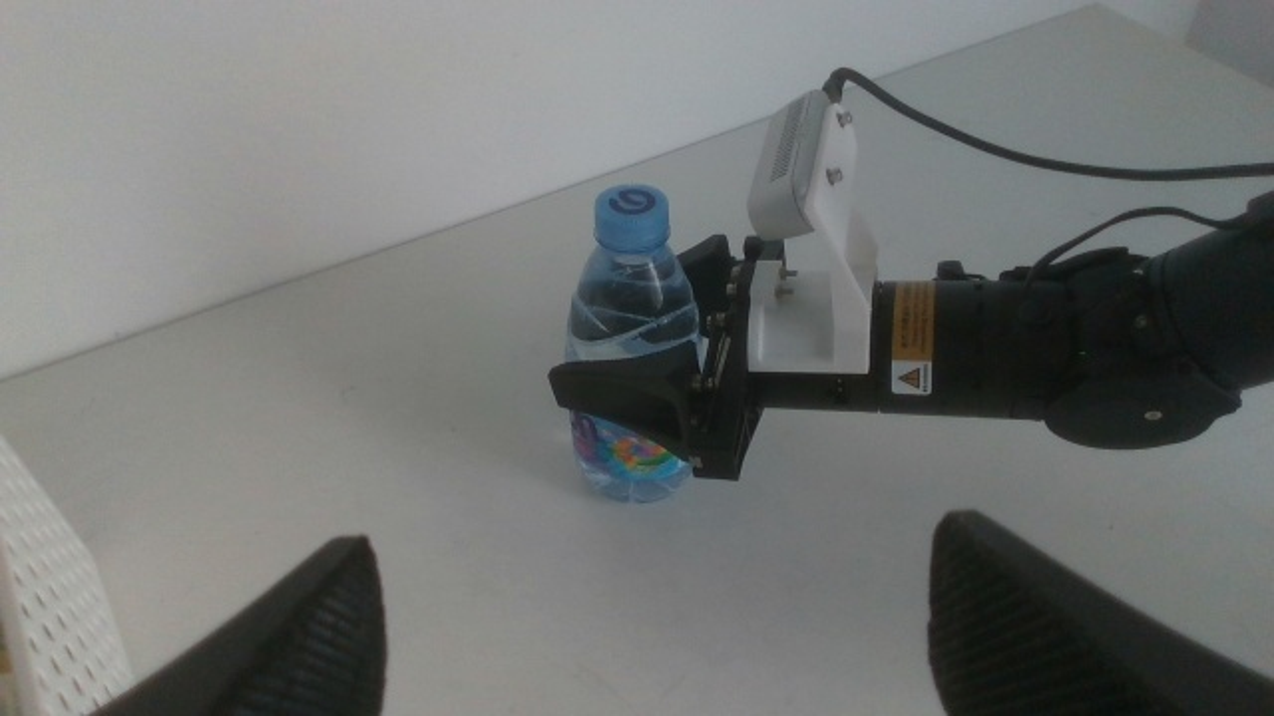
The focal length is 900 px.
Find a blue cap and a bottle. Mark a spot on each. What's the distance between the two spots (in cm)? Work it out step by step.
Blue cap: at (630, 207), depth ≈ 35.5 cm
Bottle: at (634, 315), depth ≈ 37.3 cm
Gap across the image ≈ 4.1 cm
Depth gap = 37.3 − 35.5 = 1.8 cm
Total distance = √(gap across the image² + depth gap²) = √(4.1² + 1.8²) = 4.5 cm
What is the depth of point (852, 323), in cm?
33.8
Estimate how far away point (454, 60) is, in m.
0.564
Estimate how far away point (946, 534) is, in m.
0.113
